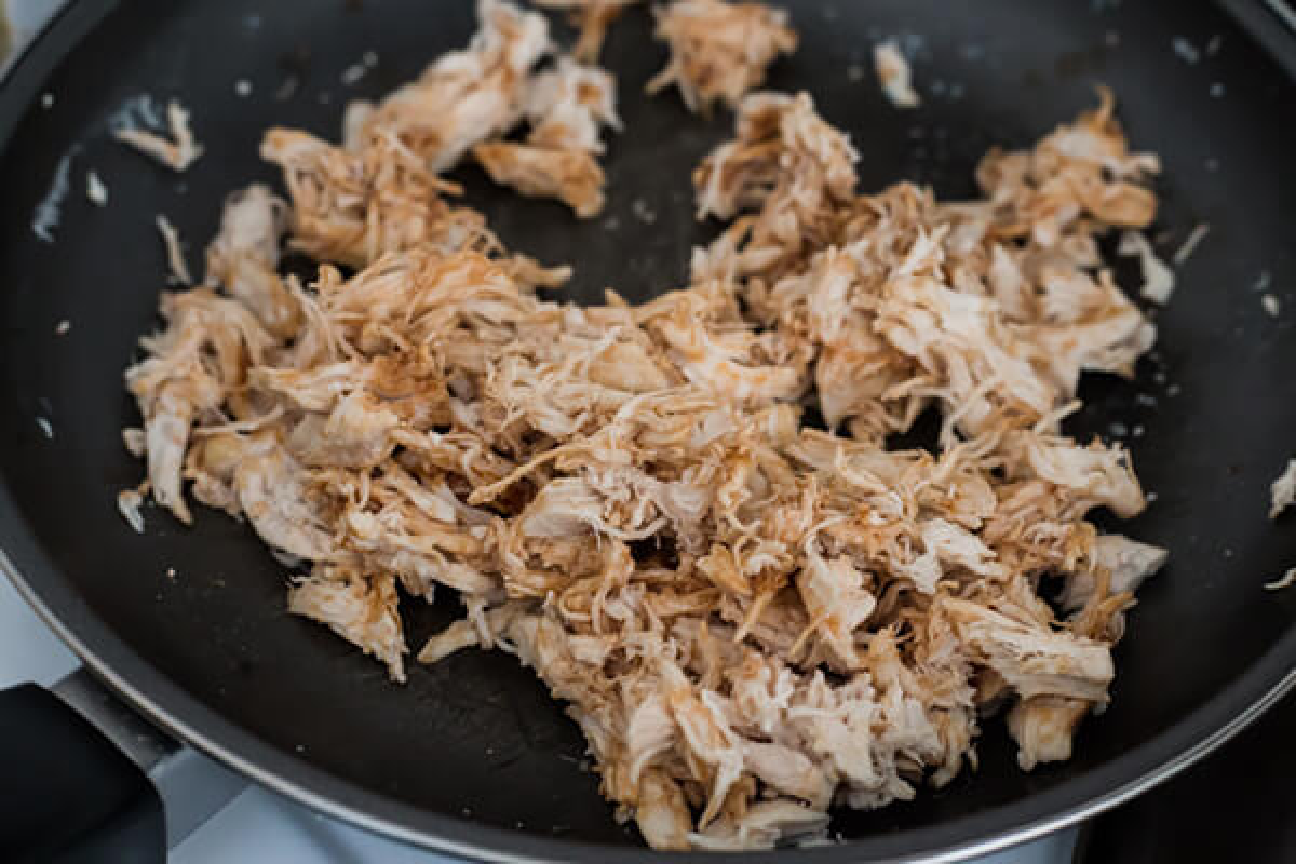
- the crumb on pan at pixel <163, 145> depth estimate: 417 millimeters
